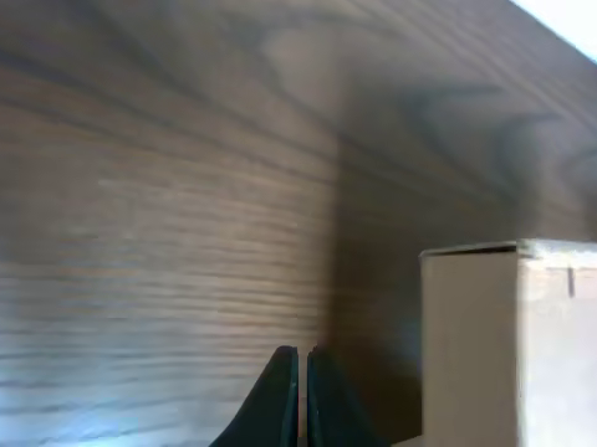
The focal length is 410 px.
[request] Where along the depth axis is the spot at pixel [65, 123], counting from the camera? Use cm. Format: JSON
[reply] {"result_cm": 15.1}
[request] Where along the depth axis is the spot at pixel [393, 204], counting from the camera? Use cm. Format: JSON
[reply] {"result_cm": 24.9}
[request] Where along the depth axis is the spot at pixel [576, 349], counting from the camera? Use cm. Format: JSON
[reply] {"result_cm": 20.1}
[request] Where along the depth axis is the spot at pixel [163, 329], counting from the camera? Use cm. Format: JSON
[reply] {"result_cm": 17.8}
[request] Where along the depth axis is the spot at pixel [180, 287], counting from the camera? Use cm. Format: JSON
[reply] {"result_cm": 18.1}
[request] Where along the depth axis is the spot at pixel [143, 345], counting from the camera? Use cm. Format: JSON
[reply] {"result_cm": 17.4}
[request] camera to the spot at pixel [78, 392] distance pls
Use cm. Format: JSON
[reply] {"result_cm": 16.2}
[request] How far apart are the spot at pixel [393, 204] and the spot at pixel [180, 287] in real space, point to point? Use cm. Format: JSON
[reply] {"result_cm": 13.6}
